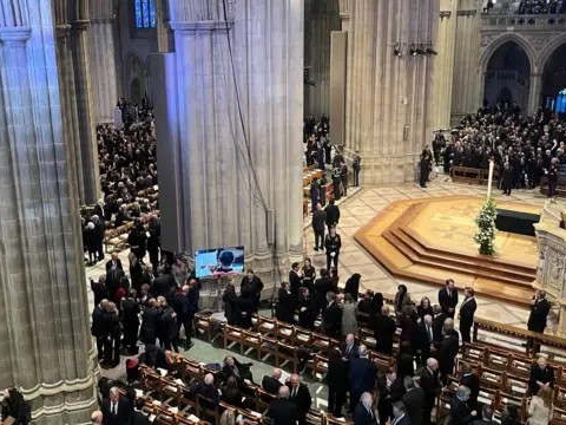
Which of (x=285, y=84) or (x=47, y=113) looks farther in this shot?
(x=285, y=84)

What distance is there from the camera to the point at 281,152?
15123 millimetres

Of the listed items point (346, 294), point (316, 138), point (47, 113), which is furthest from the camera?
point (316, 138)

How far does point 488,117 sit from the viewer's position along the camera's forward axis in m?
32.3

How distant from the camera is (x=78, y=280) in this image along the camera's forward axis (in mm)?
10186

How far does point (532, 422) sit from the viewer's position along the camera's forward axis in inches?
376

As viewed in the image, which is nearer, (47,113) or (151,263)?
(47,113)

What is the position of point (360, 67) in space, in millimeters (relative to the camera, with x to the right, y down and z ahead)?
(2620, -4912, 24003)

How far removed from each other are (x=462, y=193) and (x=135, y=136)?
43.9 feet

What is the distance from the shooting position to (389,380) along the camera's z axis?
10056mm

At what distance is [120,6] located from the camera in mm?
40580

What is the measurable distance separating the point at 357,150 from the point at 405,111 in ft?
6.88

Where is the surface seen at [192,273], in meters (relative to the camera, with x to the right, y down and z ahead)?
(-1.90, 1.28, 14.68)

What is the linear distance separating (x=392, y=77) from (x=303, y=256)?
362 inches

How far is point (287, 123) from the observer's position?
1506 centimetres

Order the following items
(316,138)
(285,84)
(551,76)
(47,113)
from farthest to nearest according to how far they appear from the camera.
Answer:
1. (551,76)
2. (316,138)
3. (285,84)
4. (47,113)

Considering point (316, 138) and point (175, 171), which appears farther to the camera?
point (316, 138)

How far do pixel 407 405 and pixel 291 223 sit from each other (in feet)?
22.3

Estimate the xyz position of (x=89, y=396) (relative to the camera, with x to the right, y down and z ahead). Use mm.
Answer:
(-2981, 2820, 10665)

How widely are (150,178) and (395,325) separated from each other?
12.0 metres

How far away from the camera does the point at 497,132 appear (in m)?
28.7

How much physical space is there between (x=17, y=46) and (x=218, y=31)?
561 centimetres

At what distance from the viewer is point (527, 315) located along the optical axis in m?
14.9
